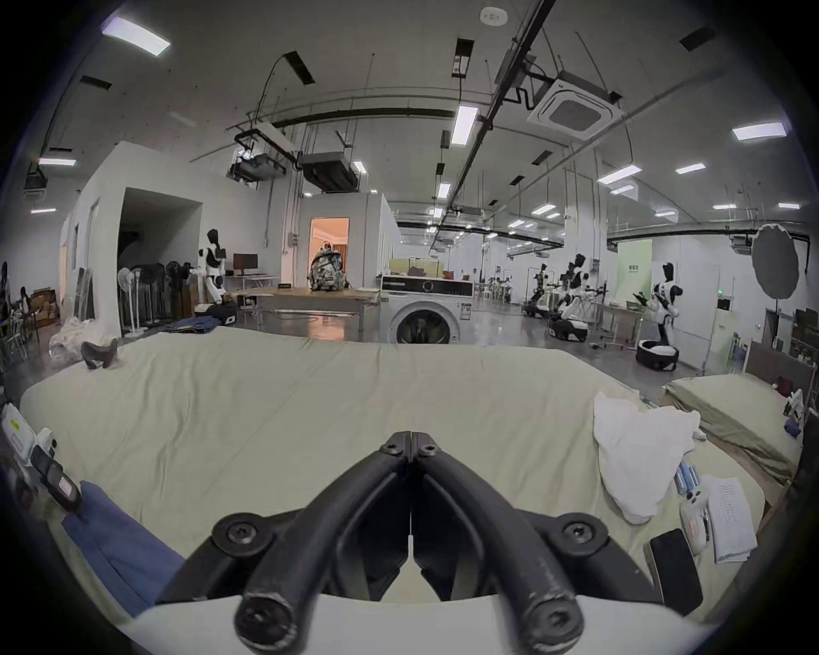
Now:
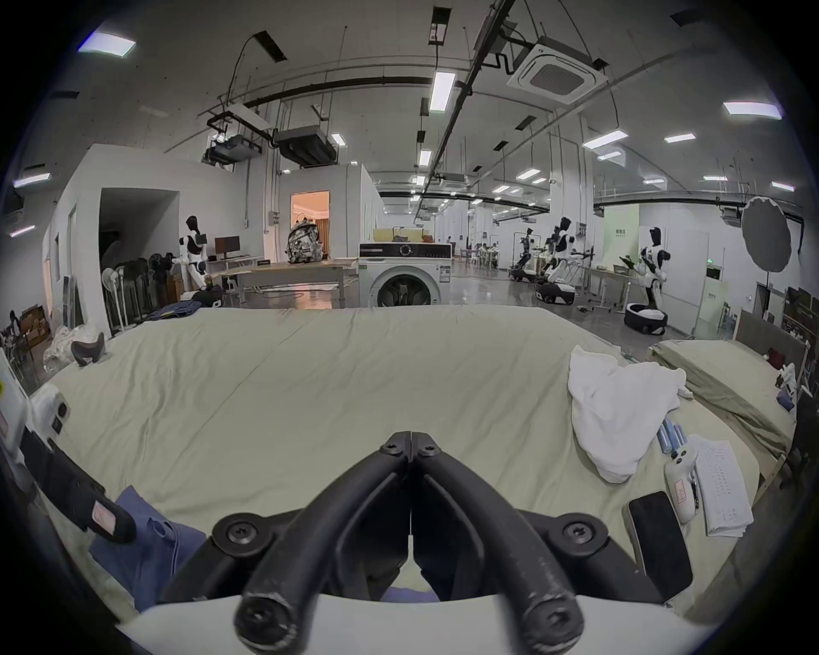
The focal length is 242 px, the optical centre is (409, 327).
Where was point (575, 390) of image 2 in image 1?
[601, 438]
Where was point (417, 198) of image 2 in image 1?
[434, 230]
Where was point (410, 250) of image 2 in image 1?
[433, 286]
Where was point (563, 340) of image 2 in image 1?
[586, 387]
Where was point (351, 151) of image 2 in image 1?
[371, 180]
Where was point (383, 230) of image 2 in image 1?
[399, 260]
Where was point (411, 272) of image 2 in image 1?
[432, 308]
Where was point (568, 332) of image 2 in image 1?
[590, 378]
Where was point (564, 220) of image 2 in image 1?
[579, 257]
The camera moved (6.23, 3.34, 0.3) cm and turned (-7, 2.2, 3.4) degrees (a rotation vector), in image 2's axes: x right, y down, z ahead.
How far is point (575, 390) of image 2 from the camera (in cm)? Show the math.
Match in image 1: (601, 438)
Lens distortion: too large to triangulate
Estimated depth ≈ 39.3 cm
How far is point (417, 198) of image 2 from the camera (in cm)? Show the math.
Match in image 1: (434, 230)
Lens distortion: too large to triangulate
Estimated depth ≈ 717.9 cm
